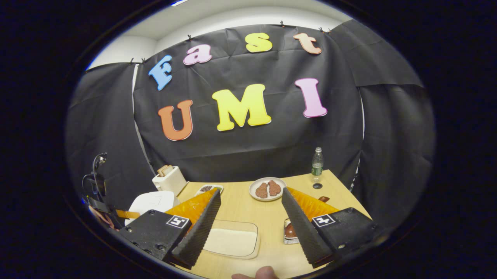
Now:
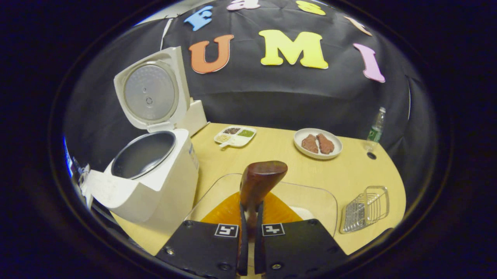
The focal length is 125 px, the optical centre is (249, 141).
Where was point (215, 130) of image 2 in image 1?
[194, 189]
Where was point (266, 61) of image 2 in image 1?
[221, 128]
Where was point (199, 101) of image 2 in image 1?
[176, 167]
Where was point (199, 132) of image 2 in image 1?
[183, 191]
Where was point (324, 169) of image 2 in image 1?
[271, 209]
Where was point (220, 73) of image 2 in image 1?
[188, 140]
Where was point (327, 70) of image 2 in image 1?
[271, 123]
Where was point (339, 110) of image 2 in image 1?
[288, 154]
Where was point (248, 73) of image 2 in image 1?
[209, 139]
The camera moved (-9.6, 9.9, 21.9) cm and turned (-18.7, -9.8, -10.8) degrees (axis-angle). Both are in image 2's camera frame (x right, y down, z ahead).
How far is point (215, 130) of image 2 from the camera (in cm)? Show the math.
Same point in image 1: (194, 189)
Lens distortion: too large to triangulate
Estimated depth ≈ 64.2 cm
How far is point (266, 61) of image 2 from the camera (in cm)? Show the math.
Same point in image 1: (221, 128)
Lens distortion: too large to triangulate
Estimated depth ≈ 52.5 cm
